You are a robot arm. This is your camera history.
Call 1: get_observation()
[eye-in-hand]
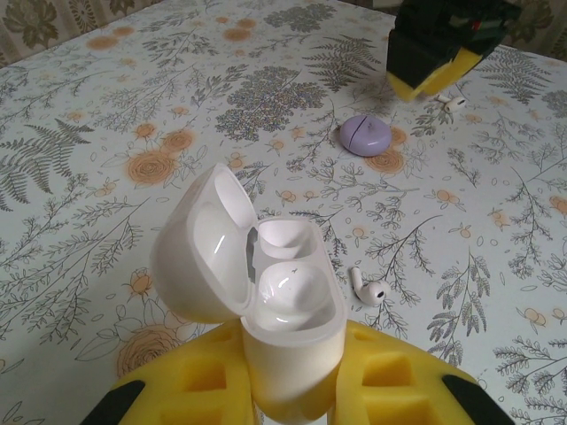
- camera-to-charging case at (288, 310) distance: 2.9 in
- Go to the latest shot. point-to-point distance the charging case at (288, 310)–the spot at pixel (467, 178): 12.1 in
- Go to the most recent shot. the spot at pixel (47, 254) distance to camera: 9.9 in
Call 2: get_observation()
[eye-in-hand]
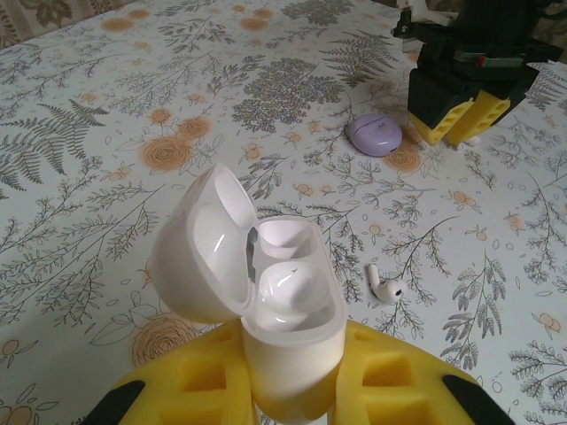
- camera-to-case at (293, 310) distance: 2.8 in
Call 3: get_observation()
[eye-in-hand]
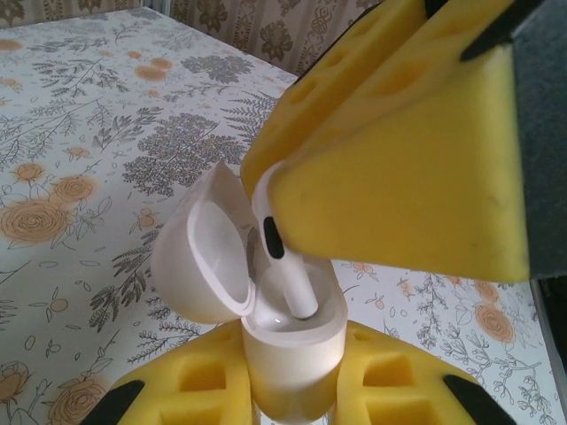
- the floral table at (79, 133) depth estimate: 13.2 in
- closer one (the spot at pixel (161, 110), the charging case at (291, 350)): The charging case at (291, 350)
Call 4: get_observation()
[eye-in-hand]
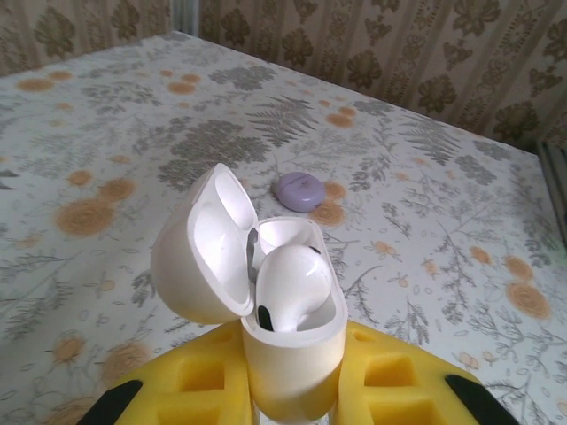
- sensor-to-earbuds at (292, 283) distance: 2.7 in
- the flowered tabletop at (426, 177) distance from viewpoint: 17.3 in
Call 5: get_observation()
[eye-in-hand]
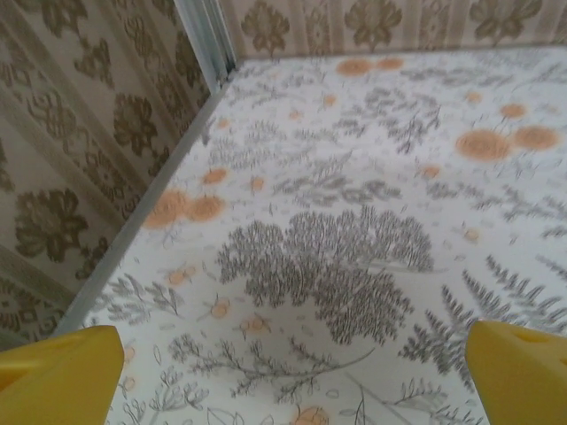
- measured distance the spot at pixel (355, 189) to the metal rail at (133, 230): 7.8 in
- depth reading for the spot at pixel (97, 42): 12.9 in
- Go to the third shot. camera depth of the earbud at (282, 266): 2.6 in
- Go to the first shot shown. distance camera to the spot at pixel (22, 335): 8.5 in
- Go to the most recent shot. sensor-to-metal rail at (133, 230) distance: 12.1 in
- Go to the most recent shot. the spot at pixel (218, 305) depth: 9.5 in
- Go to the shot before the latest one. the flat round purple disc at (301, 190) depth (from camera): 13.4 in
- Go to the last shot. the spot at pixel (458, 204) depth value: 10.1 in
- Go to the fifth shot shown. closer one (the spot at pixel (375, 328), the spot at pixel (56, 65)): The spot at pixel (375, 328)
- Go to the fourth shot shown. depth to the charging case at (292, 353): 2.4 in
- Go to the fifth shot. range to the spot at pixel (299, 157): 12.7 in
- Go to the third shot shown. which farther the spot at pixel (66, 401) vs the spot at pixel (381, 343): The spot at pixel (66, 401)
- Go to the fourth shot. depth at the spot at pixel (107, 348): 8.5 in
